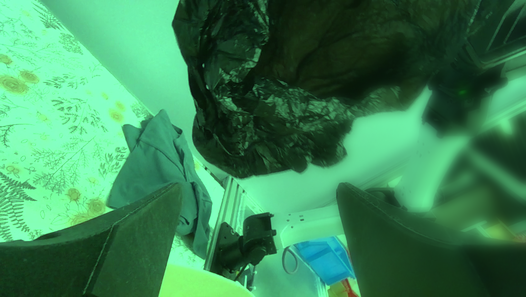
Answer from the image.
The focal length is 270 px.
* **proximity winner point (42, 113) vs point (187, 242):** Point (42, 113)
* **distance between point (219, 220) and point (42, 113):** 43.7 cm
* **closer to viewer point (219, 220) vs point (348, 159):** Point (219, 220)
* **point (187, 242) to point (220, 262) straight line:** 9.0 cm
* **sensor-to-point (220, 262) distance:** 59.1 cm
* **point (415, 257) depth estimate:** 7.3 cm
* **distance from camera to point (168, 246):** 12.8 cm
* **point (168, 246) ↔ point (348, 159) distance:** 79.2 cm
